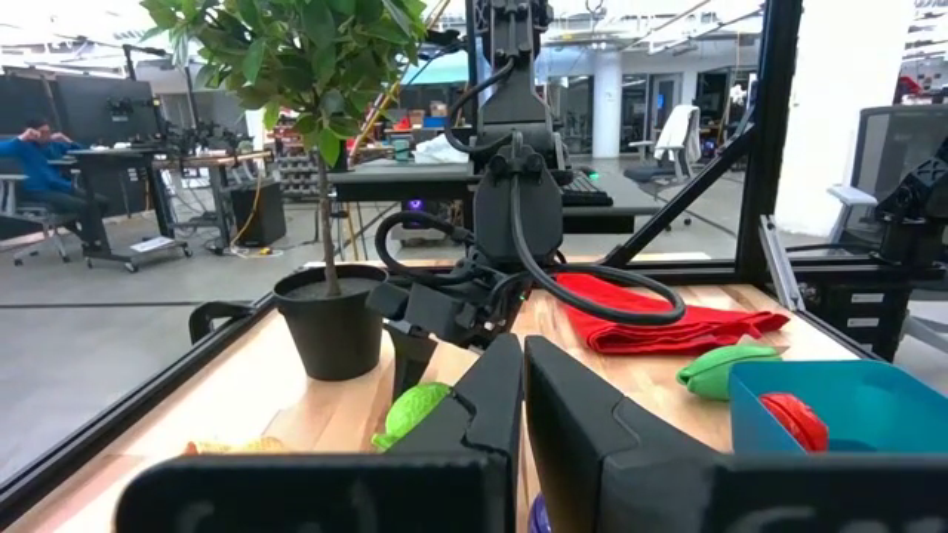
How far is the plant pot at (x=334, y=324) from the end of the gripper fingers? Give it in cm. Just the number.
40.9

